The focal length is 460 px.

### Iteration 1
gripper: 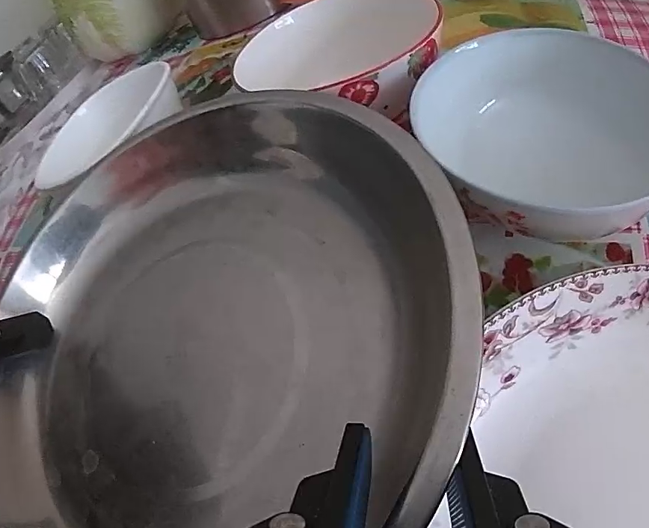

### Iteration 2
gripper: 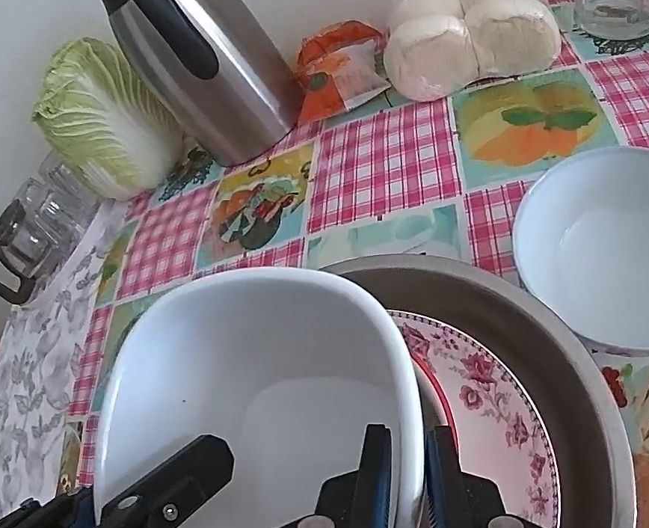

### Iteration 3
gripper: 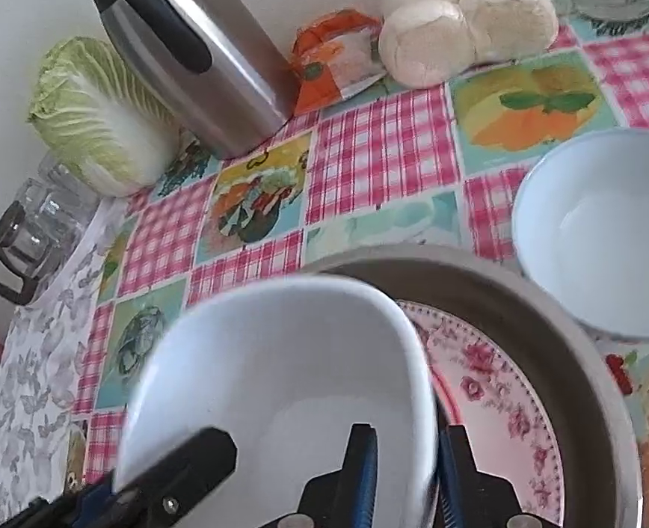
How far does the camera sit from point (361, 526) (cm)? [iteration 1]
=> 8
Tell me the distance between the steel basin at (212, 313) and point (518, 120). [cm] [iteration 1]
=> 16
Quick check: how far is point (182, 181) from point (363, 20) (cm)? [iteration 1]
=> 15
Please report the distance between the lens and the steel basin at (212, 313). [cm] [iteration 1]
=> 18
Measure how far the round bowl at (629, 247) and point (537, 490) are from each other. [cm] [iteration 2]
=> 14
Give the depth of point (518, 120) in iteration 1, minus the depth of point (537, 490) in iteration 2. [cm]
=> 4
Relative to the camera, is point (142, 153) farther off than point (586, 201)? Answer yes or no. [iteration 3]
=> Yes.
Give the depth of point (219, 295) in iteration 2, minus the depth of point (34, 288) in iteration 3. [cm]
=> -47
